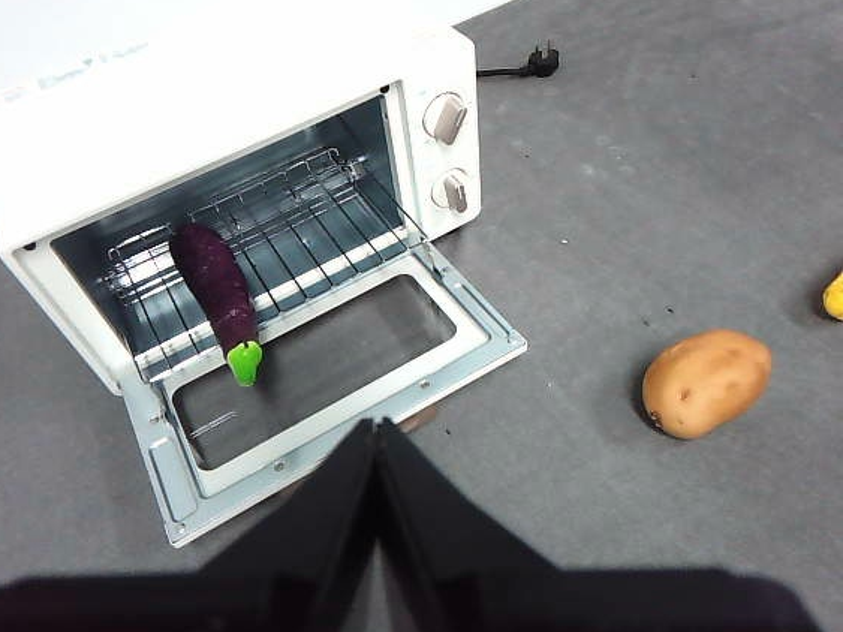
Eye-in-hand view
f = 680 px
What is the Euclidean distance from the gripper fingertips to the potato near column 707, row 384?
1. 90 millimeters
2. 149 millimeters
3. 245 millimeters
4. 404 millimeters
4
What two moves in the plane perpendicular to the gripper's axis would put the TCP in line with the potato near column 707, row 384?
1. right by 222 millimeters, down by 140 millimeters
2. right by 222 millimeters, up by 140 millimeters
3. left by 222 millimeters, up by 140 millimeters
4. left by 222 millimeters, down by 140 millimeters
1
